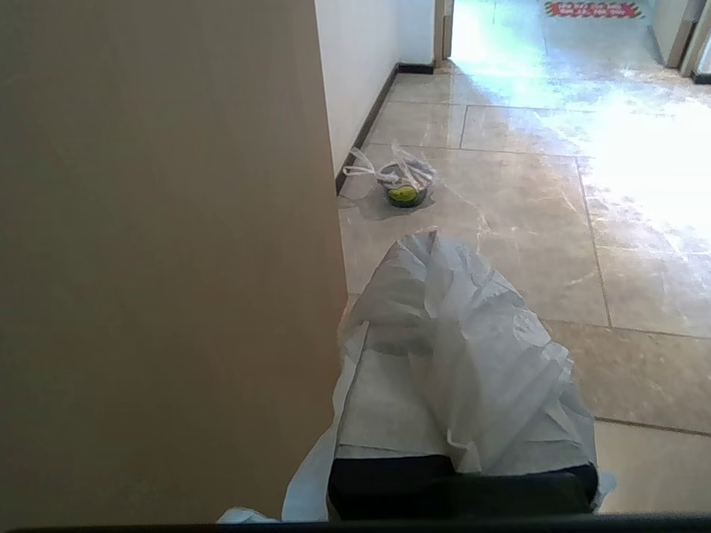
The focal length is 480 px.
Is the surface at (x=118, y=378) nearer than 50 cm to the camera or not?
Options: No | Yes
Yes
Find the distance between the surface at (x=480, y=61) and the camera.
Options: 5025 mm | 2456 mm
2456 mm
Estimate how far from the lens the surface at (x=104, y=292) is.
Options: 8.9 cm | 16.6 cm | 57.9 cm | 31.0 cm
31.0 cm
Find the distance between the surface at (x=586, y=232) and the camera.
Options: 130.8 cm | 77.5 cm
130.8 cm
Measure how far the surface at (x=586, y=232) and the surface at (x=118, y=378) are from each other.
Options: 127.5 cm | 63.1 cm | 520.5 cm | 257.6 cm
127.5 cm
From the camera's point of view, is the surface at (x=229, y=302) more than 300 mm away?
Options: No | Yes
Yes
